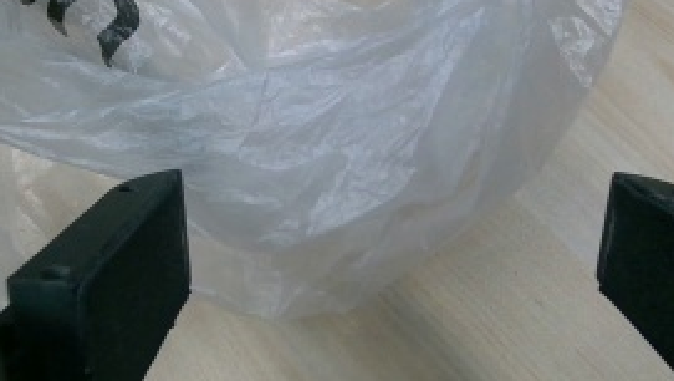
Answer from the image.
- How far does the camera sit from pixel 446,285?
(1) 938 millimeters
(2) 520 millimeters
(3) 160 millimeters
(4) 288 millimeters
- 3
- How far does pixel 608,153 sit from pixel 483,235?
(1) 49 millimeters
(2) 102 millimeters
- 1
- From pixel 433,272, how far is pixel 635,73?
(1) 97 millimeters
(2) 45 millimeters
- 1
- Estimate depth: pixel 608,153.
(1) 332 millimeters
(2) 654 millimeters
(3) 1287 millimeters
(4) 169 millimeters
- 4
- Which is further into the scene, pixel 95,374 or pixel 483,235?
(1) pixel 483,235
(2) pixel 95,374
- 1
